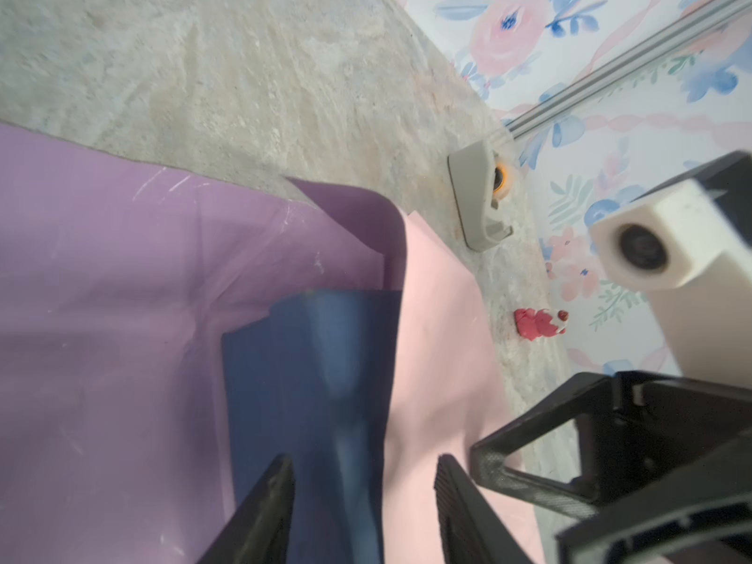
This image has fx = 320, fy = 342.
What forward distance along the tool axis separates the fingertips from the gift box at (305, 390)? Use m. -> 0.014 m.
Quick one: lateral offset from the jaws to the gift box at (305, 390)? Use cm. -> Around 2.0 cm left.
